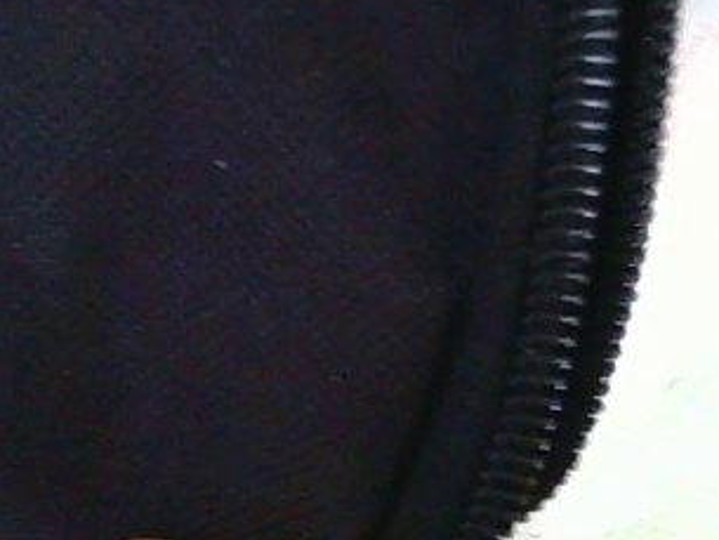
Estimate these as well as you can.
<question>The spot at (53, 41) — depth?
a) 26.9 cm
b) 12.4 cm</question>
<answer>b</answer>
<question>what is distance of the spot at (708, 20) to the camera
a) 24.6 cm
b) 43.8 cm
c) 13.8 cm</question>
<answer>c</answer>
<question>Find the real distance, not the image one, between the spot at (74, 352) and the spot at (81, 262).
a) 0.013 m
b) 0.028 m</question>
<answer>a</answer>
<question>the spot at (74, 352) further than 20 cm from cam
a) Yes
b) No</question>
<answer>b</answer>
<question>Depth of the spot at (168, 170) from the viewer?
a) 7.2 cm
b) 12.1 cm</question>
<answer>b</answer>
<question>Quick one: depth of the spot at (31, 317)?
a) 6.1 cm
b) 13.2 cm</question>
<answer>b</answer>
